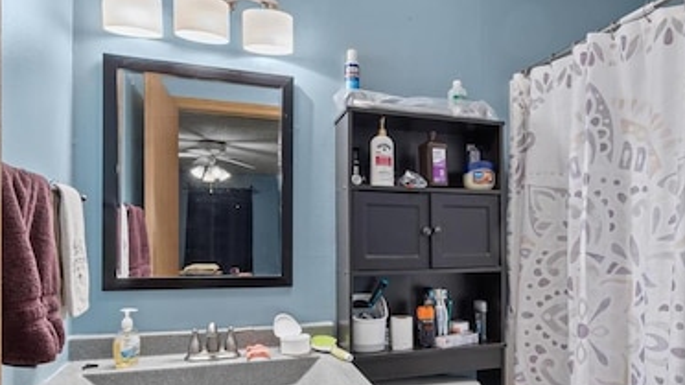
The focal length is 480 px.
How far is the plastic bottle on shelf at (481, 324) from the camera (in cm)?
192.8
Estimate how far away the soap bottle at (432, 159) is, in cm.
182.3
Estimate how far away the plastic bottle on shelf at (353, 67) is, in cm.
173.7
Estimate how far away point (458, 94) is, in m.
1.854
